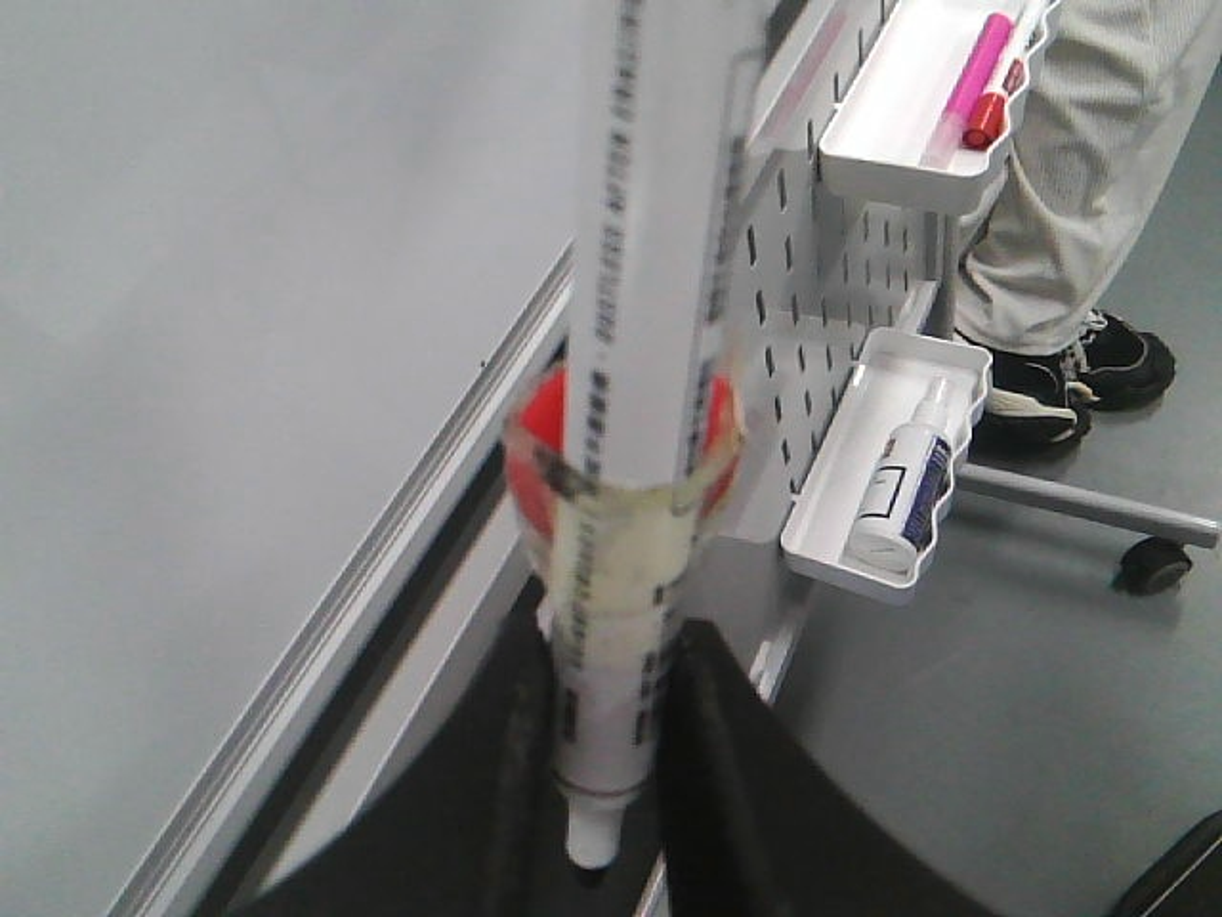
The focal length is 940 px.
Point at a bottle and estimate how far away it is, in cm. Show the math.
Position in the image: (892, 530)
Opposite edges: (879, 460), (946, 486)
Size in pixels = √((946 - 879)² + (486 - 460)²) = 72 px
Physical size ≈ 4.4 cm
Depth = focal length × physical size / size in pixels = 940 × 4.4 / 72 = 57.4 cm
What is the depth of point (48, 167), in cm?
15.2
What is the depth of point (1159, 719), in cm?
93.2
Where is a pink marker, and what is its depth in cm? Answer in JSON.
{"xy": [990, 42], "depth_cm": 53.9}
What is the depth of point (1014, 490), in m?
1.04
